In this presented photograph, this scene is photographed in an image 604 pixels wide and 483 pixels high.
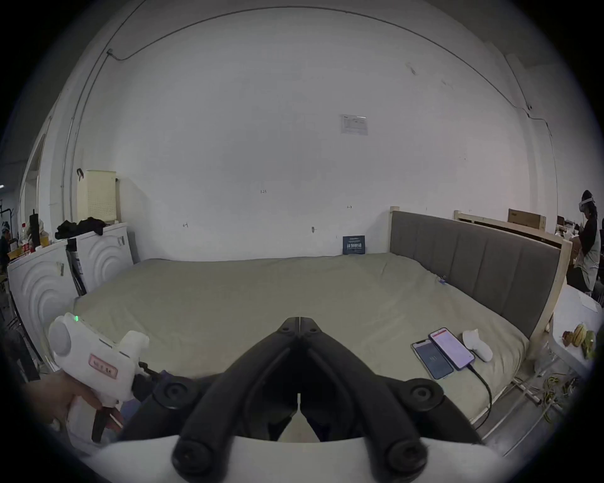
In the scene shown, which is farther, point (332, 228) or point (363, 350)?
point (332, 228)

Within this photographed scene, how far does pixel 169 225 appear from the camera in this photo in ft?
3.868

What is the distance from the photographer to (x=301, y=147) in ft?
3.739

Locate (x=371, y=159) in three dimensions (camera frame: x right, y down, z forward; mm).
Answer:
(525, -618, 1182)

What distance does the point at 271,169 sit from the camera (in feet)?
3.806

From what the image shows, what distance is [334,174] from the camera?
1195 mm

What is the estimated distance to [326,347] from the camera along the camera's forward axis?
7.3cm

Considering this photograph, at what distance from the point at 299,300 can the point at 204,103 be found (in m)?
1.549

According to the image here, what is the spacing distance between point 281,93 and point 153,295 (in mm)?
1515

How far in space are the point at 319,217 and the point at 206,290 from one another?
34.00 inches

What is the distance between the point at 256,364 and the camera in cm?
6.1

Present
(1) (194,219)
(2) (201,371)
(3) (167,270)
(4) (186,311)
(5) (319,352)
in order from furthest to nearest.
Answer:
(1) (194,219)
(3) (167,270)
(4) (186,311)
(2) (201,371)
(5) (319,352)

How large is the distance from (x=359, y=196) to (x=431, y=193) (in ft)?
2.347

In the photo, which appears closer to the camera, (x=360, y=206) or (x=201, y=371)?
(x=201, y=371)

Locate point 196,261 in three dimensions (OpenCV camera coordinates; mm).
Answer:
(-762, 144, 1151)

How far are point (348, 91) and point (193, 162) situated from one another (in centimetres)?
131.6

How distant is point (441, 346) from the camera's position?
0.345 m

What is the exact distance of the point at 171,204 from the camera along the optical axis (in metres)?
1.149

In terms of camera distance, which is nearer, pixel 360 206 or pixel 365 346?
pixel 365 346

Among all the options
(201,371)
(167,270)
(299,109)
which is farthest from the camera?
(299,109)

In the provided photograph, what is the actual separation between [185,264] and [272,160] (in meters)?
0.946

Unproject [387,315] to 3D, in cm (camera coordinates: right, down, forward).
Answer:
(28.9, 25.0, 52.8)

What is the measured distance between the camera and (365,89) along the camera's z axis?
1041 millimetres
